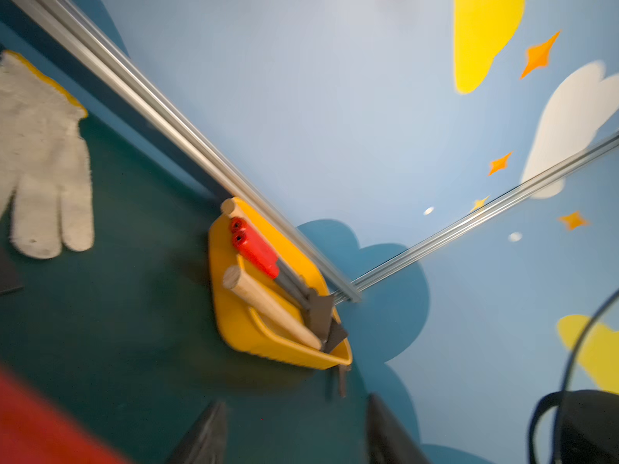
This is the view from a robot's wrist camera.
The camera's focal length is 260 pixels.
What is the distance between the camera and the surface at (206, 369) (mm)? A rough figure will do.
272
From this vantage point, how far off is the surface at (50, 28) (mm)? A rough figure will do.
247
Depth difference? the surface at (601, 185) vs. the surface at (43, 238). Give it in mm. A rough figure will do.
542
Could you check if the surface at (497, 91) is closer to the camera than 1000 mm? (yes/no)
Yes
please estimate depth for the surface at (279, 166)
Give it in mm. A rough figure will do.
503
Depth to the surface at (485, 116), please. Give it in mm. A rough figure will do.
581
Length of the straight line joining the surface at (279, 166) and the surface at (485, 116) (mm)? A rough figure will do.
444
